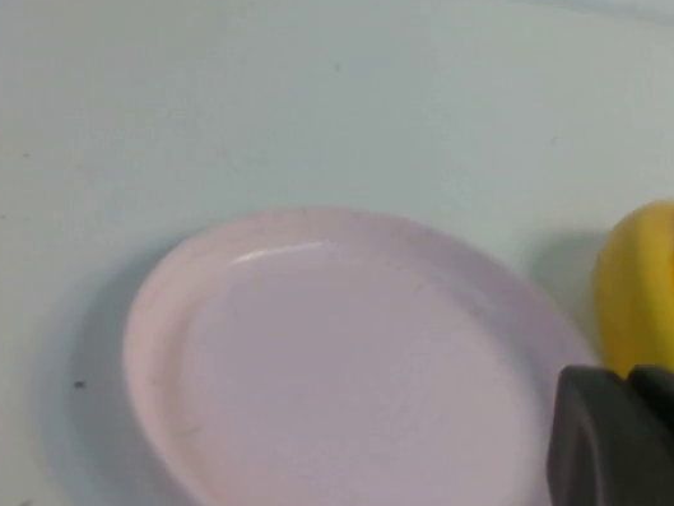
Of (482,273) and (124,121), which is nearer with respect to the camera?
(482,273)

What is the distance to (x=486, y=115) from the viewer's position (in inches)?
20.05

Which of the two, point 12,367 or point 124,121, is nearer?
point 12,367

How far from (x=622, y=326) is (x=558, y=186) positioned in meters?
0.149

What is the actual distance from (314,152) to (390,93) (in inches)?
4.01

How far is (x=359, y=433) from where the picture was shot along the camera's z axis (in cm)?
28.0

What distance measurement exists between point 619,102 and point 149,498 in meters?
0.459

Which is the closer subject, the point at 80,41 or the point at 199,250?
the point at 199,250

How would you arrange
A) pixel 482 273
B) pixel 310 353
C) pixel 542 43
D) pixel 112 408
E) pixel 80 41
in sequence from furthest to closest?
pixel 542 43
pixel 80 41
pixel 482 273
pixel 310 353
pixel 112 408

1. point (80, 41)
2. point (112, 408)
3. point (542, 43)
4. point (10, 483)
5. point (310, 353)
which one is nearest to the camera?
point (10, 483)

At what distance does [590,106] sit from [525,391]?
1.000ft

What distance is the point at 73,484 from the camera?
242 mm

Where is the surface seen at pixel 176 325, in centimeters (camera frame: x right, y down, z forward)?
(-6.2, 2.8, 29.7)

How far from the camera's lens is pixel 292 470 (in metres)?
0.262

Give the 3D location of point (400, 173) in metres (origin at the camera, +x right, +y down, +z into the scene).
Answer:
(0.036, -0.044, 0.431)

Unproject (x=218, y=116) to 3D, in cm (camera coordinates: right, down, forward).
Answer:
(-6.8, -7.8, 44.0)

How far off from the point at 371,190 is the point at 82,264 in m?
0.159

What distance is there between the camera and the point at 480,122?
49.8 centimetres

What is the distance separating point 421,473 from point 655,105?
412 mm

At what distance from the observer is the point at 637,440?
0.088 metres

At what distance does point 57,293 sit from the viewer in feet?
1.002

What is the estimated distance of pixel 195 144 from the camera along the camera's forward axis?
413mm

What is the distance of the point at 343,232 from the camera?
0.356 metres
